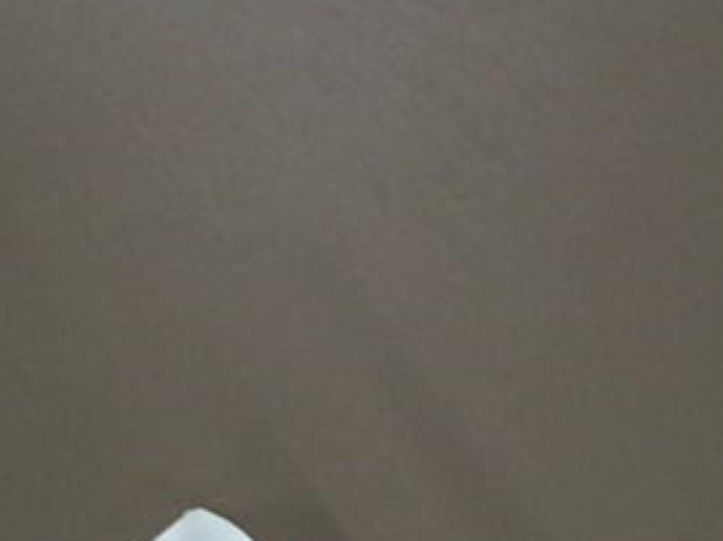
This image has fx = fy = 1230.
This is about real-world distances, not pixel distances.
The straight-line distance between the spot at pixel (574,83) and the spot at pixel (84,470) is 160mm.
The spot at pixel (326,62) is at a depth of 333mm.
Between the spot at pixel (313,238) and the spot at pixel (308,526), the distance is 74mm.
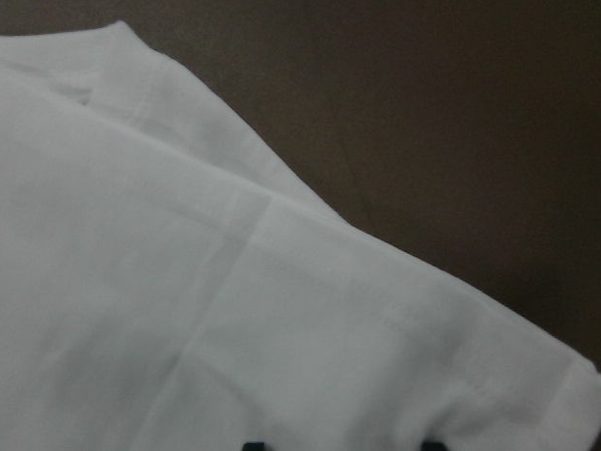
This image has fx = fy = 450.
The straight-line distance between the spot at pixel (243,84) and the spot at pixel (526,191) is 112mm.
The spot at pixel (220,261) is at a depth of 165mm.
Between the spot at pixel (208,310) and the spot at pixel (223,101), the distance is 81mm.
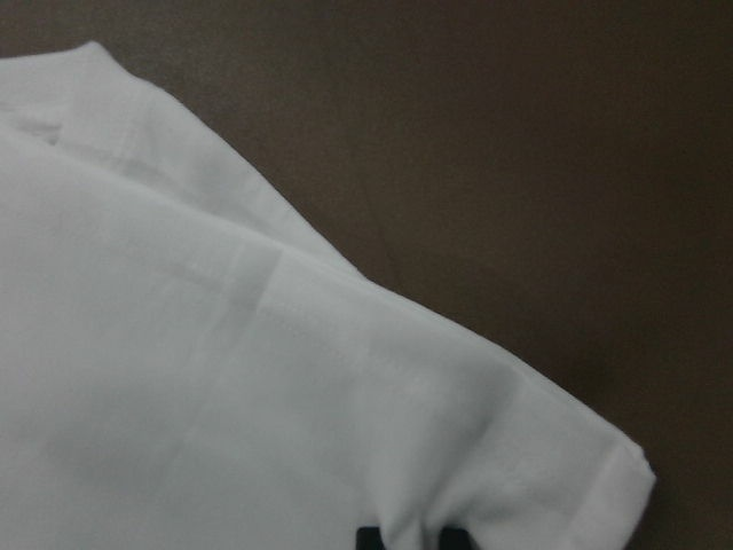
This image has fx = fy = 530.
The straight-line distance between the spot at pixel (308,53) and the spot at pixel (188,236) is 72mm.
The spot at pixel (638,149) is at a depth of 157mm.
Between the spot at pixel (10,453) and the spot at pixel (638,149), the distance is 218mm.
